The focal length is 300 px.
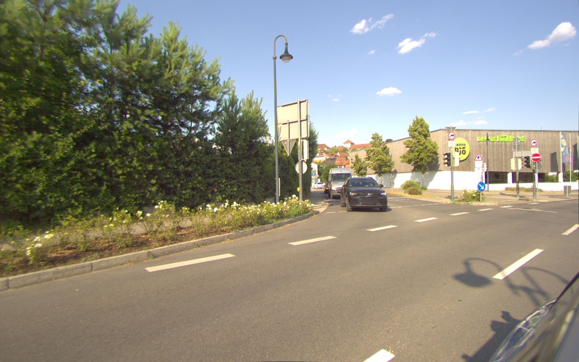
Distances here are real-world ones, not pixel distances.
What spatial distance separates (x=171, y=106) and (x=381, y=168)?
45.0m

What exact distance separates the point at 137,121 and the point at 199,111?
2.51m

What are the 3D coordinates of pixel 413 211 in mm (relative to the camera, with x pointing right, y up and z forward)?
(5825, -1479, 13645)

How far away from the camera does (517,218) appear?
11.3m

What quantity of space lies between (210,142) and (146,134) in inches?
110

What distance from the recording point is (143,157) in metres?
9.15

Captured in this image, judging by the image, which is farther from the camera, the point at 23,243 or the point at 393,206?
the point at 393,206

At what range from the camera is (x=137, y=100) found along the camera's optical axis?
9253 millimetres

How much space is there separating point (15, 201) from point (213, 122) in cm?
609

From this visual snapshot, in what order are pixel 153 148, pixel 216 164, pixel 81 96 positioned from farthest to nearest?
pixel 216 164, pixel 153 148, pixel 81 96

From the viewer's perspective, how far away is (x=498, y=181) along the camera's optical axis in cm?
4963

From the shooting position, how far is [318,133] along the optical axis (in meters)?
24.1

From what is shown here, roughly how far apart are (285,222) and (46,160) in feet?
21.4

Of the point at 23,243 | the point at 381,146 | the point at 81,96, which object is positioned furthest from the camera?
the point at 381,146

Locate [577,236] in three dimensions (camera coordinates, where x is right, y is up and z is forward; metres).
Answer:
(7.79, -1.50, 7.98)

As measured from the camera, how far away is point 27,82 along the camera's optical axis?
7.17m

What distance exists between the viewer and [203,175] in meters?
11.3

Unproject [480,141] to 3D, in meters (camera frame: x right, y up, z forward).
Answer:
(27.22, 4.85, 41.75)

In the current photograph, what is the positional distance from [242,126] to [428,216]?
27.0 feet

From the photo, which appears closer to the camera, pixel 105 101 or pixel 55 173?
pixel 55 173

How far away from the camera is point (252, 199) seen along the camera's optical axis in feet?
45.9

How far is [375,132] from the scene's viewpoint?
52.4m

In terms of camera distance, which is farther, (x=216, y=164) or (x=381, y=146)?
(x=381, y=146)
